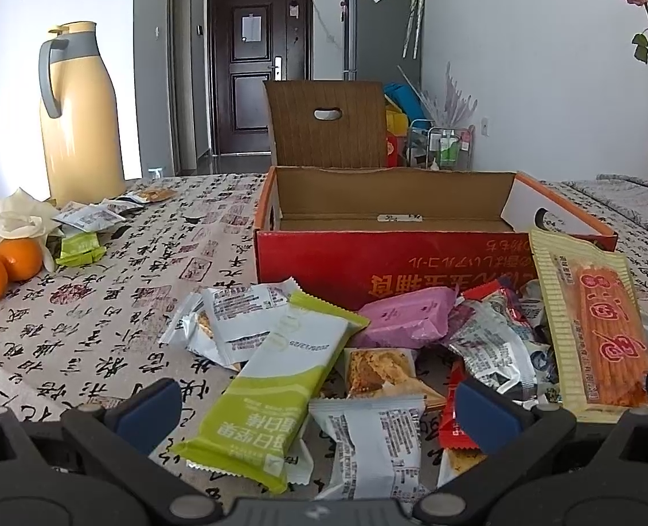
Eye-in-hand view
Estimate how far from the lens point [611, 506] is. Use inches. Digits only.
1.9

Which one is less deep in the scene, point [232, 145] or point [593, 24]?
point [593, 24]

From the camera, how far is point [488, 485]? Use inches. Digits only.
2.5

What's the straight distance from point [298, 73] over to point [232, 145]? Use inches. Digits only.
43.5

Depth-wise, point [298, 73] or point [174, 219]: which comes first?
point [174, 219]

Along the viewing direction, how far away is point [175, 8]? Use inches. Digits only.
130.9

What's the length of the vector from point [611, 506] to point [175, 8]? Use inches. Digits only.
170.0

